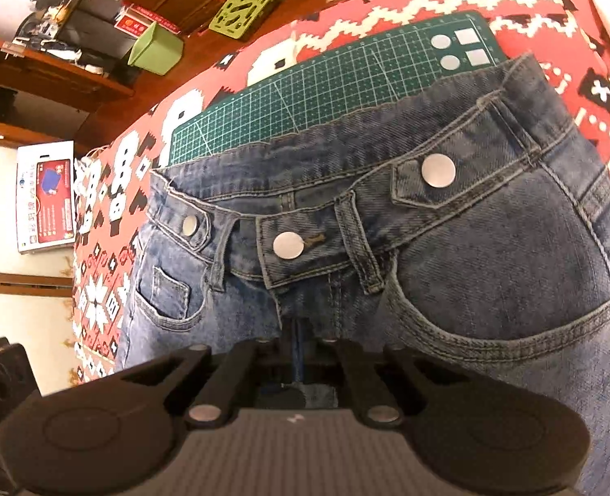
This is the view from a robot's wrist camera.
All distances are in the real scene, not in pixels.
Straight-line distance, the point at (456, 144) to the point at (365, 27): thirteen centimetres.
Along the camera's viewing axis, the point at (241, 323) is nineteen centimetres out.
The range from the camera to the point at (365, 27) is eighteen centimetres.
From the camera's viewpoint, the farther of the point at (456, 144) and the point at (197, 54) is the point at (197, 54).
